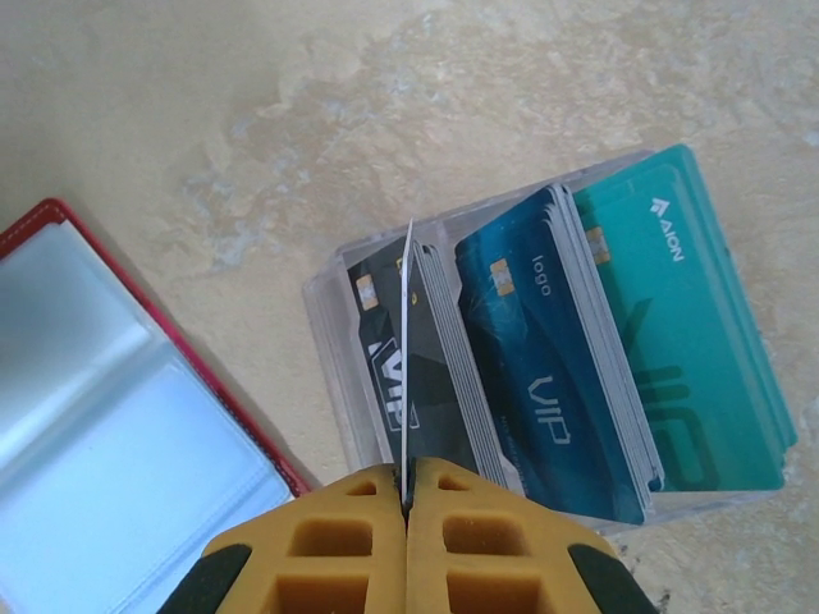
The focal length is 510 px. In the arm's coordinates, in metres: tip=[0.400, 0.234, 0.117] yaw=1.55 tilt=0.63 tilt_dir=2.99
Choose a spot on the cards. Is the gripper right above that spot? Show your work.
Cards: at (562, 371)
Where the gripper would land: (391, 444)
Error right in the picture: about 0.046 m
Error up in the picture: about 0.022 m
Picture right, in the arm's axes = (cos(yaw), sin(yaw)) = (cos(1.55), sin(1.55)) = (0.021, 1.000)
Picture up, in the arm's axes = (-sin(yaw), cos(yaw)) = (-1.000, 0.021)
Move = error right * picture right + error up * picture up = 0.046 * (0.021, 1.000) + 0.022 * (-1.000, 0.021) = (-0.021, 0.046) m
Target = tip + move = (0.400, 0.234) + (-0.021, 0.046) = (0.379, 0.280) m
Distance to move = sqrt((-0.021)^2 + 0.046^2) = 0.051 m
Lined up (within 0.02 m)? 0.051 >= 0.02, so no
